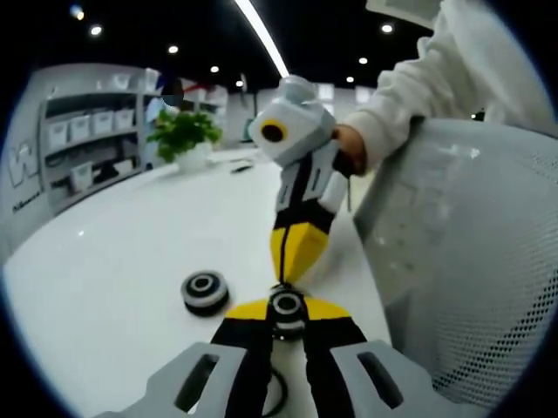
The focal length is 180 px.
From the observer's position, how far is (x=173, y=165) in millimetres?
1196

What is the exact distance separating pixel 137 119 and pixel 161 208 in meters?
2.278

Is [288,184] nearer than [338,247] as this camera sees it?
Yes

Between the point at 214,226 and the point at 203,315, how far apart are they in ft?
0.544

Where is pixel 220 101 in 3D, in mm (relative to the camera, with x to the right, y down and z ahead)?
(-1559, -2818, 3799)

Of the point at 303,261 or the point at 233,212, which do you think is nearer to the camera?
the point at 303,261

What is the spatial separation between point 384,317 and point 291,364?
0.274 ft

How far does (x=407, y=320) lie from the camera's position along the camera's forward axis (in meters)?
0.124

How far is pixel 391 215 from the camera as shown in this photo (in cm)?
22.9

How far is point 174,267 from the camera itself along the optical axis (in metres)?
0.183

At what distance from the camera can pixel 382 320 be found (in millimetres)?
118

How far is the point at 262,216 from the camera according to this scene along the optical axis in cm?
30.8

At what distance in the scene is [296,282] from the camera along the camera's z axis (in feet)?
0.551

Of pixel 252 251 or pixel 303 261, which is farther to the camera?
pixel 252 251

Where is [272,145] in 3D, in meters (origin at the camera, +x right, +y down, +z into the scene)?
(-0.010, -0.067, 0.171)

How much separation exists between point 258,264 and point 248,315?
0.110 metres

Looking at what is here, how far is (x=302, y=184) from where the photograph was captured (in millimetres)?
169

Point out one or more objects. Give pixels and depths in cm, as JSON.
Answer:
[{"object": "wheel", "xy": [287, 308], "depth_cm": 12.3}]
